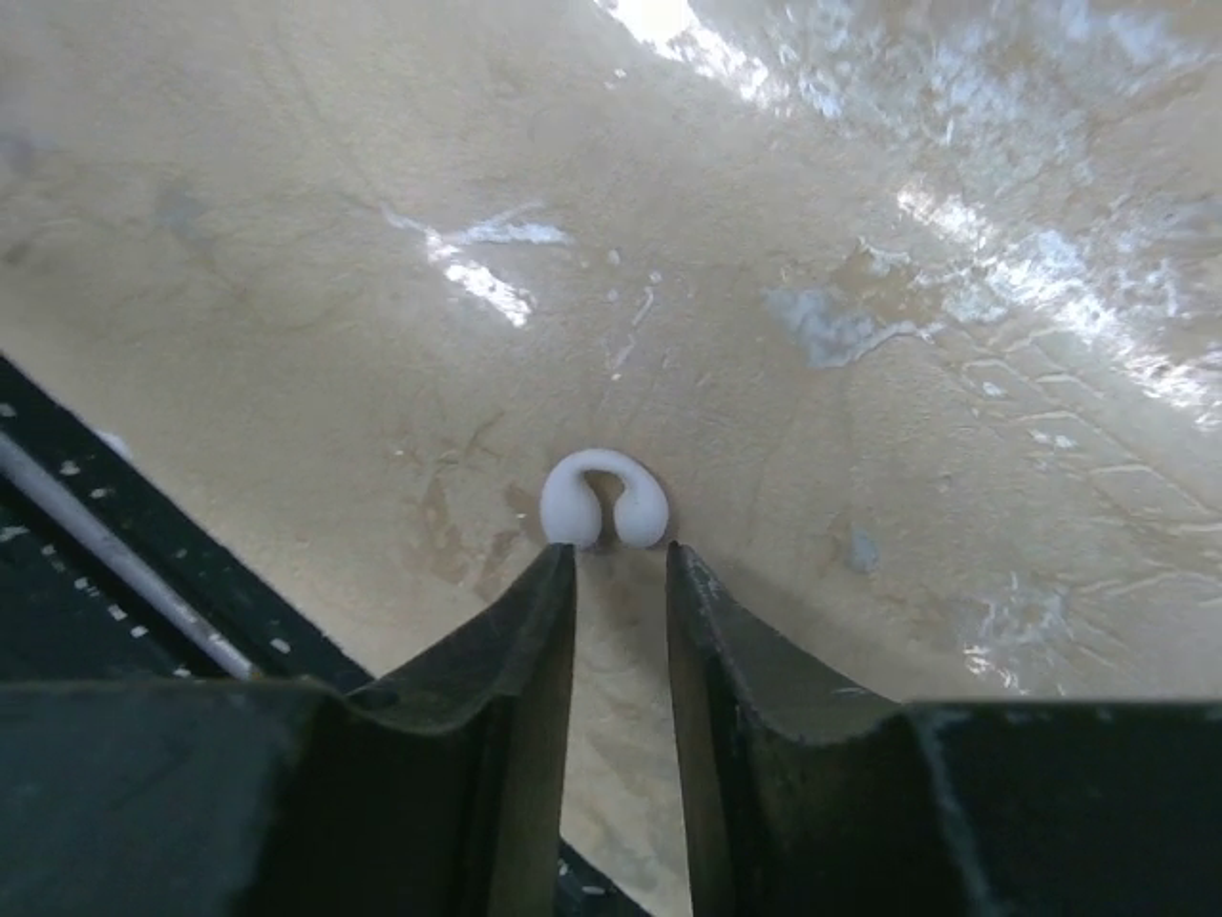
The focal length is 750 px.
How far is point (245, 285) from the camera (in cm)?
18.8
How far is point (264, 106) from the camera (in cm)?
17.7
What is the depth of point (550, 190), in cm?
16.1
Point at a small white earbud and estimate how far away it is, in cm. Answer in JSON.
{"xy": [569, 514], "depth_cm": 16.8}
